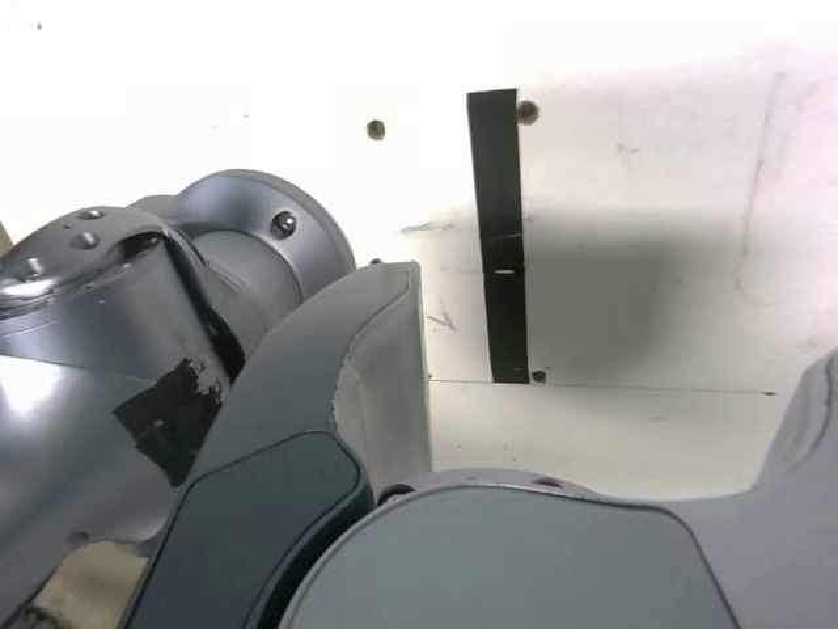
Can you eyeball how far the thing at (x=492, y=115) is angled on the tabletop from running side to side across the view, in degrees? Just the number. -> 82
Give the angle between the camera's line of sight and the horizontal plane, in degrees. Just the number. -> 55
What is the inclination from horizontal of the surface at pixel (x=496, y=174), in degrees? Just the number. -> 1
